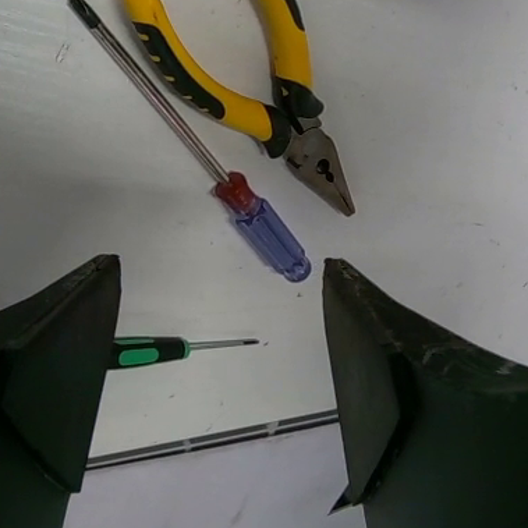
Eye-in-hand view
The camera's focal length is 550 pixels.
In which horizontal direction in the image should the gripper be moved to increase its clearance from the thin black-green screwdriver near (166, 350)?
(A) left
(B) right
B
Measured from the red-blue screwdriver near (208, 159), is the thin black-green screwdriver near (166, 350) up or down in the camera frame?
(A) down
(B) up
A
